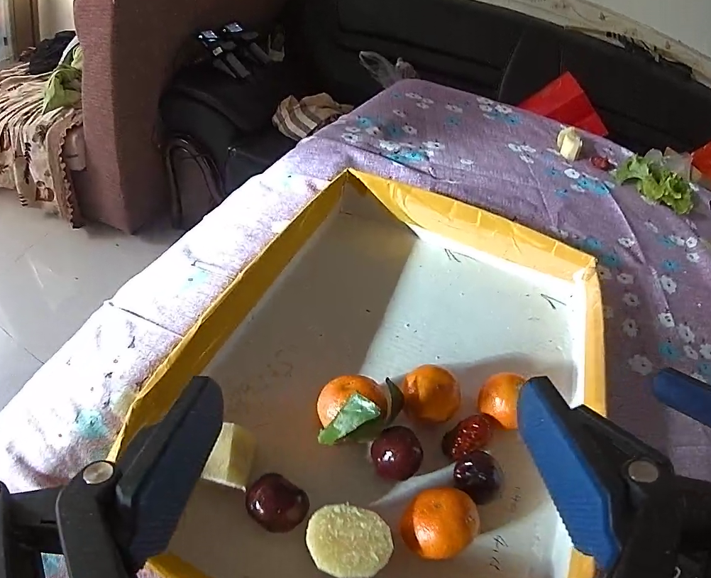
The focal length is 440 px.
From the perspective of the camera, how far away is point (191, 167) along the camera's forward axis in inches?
50.12

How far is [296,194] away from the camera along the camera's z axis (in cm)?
37.8

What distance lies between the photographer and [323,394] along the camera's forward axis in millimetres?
221

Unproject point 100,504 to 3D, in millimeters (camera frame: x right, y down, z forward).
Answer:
(-50, 43, 67)

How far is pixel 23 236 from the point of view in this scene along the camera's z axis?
1.32 m

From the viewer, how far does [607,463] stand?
76 millimetres

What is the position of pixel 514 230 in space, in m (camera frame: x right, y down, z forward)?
(0.129, -0.047, 0.336)

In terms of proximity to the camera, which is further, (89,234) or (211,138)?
(89,234)

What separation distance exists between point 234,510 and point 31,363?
1.19 meters

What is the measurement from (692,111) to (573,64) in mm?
499

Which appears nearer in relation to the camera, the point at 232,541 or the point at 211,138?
the point at 232,541

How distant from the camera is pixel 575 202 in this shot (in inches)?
18.30

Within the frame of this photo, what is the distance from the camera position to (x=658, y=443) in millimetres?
242

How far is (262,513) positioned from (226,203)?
26.5 centimetres

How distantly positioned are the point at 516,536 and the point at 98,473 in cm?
20.6

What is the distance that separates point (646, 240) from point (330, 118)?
93.5 cm

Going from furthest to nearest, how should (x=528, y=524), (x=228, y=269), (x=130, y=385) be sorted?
(x=228, y=269)
(x=130, y=385)
(x=528, y=524)

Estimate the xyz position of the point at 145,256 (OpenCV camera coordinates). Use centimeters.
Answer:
(-70.3, -9.9, 133.5)

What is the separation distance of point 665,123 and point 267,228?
5.035ft

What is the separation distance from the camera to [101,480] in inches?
2.88

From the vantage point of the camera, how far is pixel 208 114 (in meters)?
1.13

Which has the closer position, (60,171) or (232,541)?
(232,541)

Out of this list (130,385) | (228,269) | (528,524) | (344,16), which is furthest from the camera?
(344,16)
